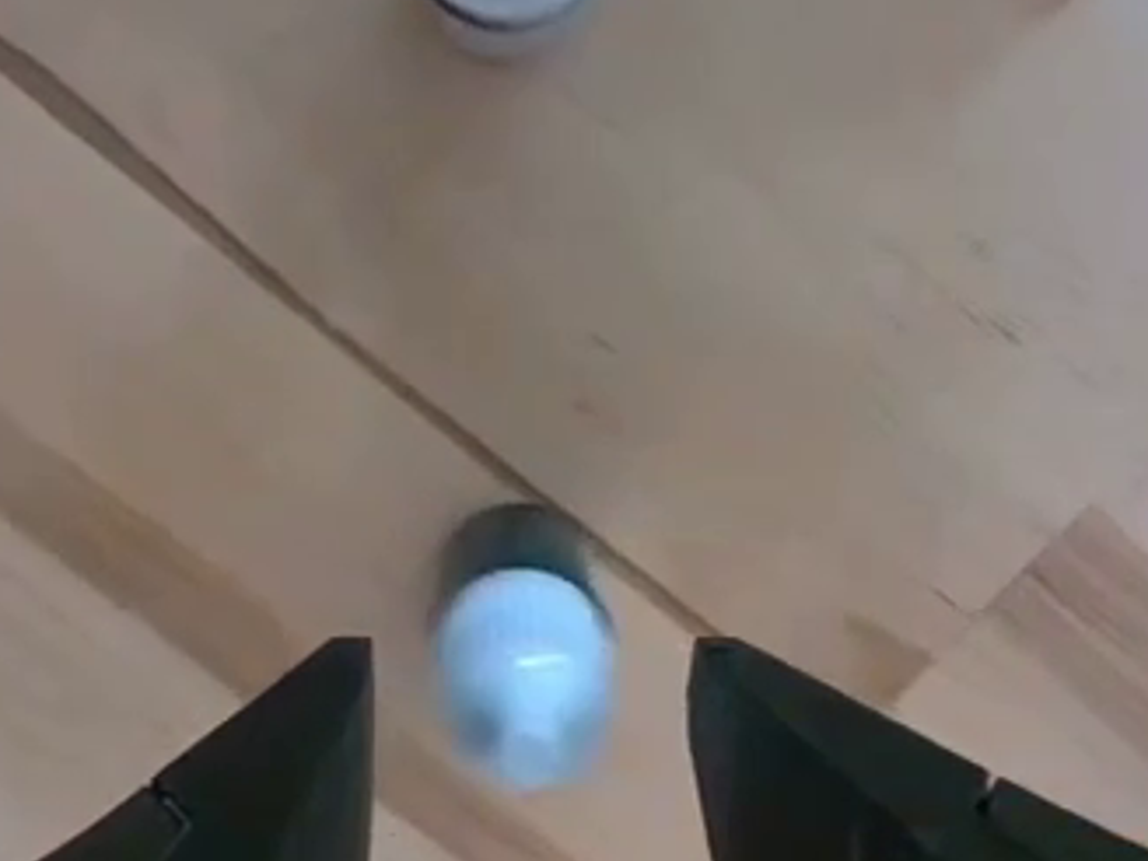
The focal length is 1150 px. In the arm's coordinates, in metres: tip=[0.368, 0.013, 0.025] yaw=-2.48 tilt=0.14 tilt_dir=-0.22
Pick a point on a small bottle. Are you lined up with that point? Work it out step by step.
Small bottle: pixel (526, 631)
Where the gripper would land: (562, 694)
Gap right in the picture ~ -0.004 m
Gap up in the picture ~ 0.005 m
Picture right, in the arm's axes = (cos(yaw), sin(yaw)) = (cos(-2.48), sin(-2.48)) = (-0.789, -0.614)
Picture up, in the arm's axes = (-sin(yaw), cos(yaw)) = (0.614, -0.789)
Move = gap right * picture right + gap up * picture up = -0.004 * (-0.789, -0.614) + 0.005 * (0.614, -0.789) = (0.006, -0.001) m
Goal = tip + move = (0.368, 0.013) + (0.006, -0.001) = (0.374, 0.012) m
Length of the move = sqrt(0.006**2 + (-0.001)**2) = 0.006 m
Lined up (within 0.02 m)? 0.006 < 0.02, so yes
